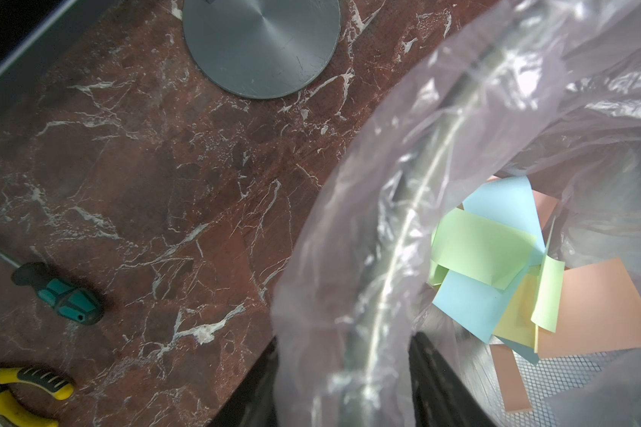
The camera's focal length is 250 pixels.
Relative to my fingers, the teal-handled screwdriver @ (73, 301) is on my left.
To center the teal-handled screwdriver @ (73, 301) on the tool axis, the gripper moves 0.30 m to the left and 0.13 m down.
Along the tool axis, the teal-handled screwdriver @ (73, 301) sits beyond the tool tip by 0.14 m.
